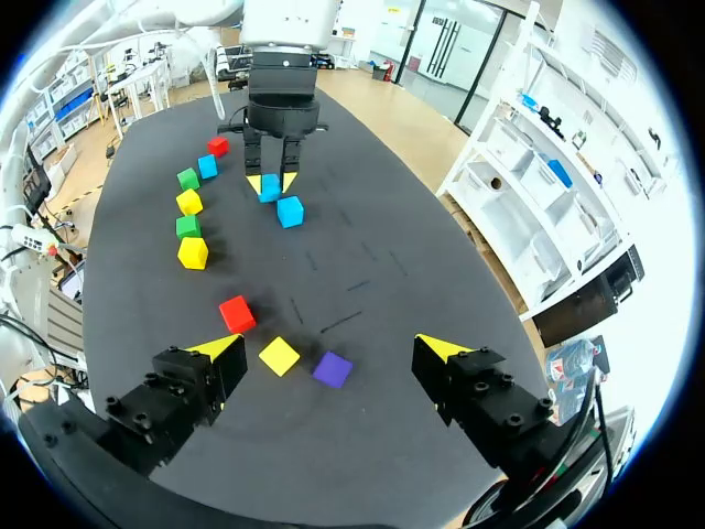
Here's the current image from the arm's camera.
<question>Estimate the distance from the camera to the spot at pixel 192,256. Reply in plain English.</question>
<answer>Looks like 24.7 centimeters.</answer>
<question>Estimate the distance from the camera to the spot at pixel 258,339. Reply in plain English.</question>
<answer>Looks like 24.3 centimeters.</answer>
<question>Estimate the distance from the camera to the spot at pixel 371,406. Reply in plain English.</question>
<answer>Looks like 22.5 centimeters.</answer>
<question>Estimate the distance from the camera to the spot at pixel 188,213. Reply in plain English.</question>
<answer>Looks like 29.7 centimeters.</answer>
<question>Estimate the distance from the camera to the spot at pixel 332,351. Reply in plain English.</question>
<answer>Looks like 25.4 centimeters.</answer>
<question>Estimate the distance from the camera to the spot at pixel 268,408. Reply in plain English.</question>
<answer>Looks like 20.5 centimeters.</answer>
<question>Estimate how far from the lens the spot at pixel 354,328 is. Reply in plain English.</question>
<answer>27.2 centimeters from the camera.</answer>
